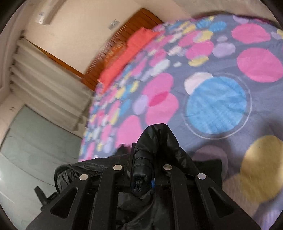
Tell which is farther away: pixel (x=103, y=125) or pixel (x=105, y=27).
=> Of pixel (x=103, y=125) and pixel (x=105, y=27), the more remote from the camera is pixel (x=105, y=27).
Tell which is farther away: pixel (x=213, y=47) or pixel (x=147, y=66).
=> Of pixel (x=213, y=47) and pixel (x=147, y=66), the more remote from the camera is pixel (x=147, y=66).
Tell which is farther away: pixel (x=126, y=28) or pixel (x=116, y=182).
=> Of pixel (x=126, y=28) and pixel (x=116, y=182), the more remote from the camera is pixel (x=126, y=28).
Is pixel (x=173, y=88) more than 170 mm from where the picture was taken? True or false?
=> true
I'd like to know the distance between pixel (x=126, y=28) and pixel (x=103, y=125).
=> Pixel (x=126, y=28) and pixel (x=103, y=125) sit about 1285 mm from each other.
